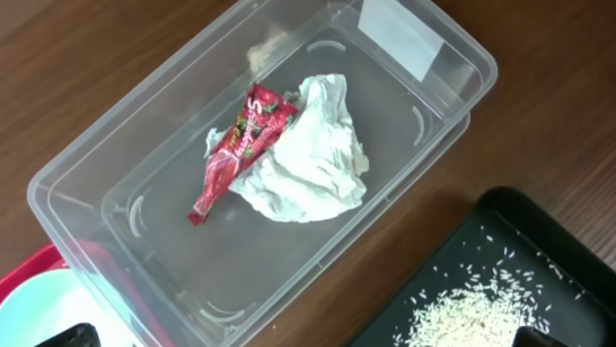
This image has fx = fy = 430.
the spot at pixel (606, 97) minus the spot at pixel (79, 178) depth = 8.6 centimetres
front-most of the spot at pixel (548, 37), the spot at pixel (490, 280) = the spot at pixel (490, 280)
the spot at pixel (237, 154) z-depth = 38.2 centimetres
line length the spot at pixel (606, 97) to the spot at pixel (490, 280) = 22.0 centimetres
